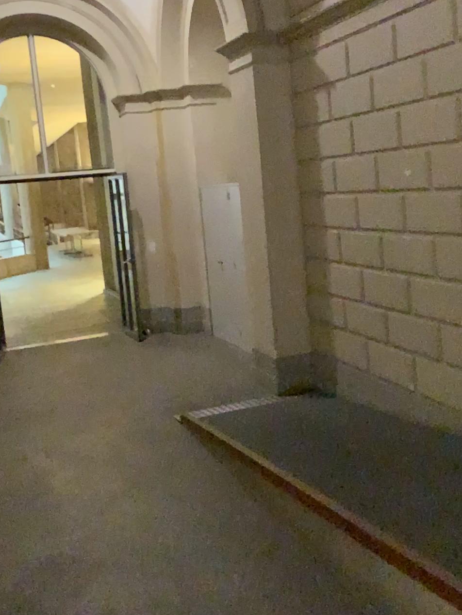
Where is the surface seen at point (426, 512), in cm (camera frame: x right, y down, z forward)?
(92, 96, 369)

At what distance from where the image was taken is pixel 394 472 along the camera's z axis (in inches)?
170

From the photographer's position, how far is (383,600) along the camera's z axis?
3.36 metres

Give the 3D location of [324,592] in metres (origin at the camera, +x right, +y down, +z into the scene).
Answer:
(0.43, 1.31, 3.65)

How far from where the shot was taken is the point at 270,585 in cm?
375

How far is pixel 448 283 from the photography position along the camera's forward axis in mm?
4841

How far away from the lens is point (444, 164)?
4.64 m

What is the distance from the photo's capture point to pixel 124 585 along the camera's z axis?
3.87m

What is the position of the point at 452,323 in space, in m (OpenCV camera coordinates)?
(1.40, 0.10, 4.88)

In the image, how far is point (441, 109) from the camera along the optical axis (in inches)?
181

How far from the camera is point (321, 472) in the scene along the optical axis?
4.56 m

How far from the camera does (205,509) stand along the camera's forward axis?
182 inches
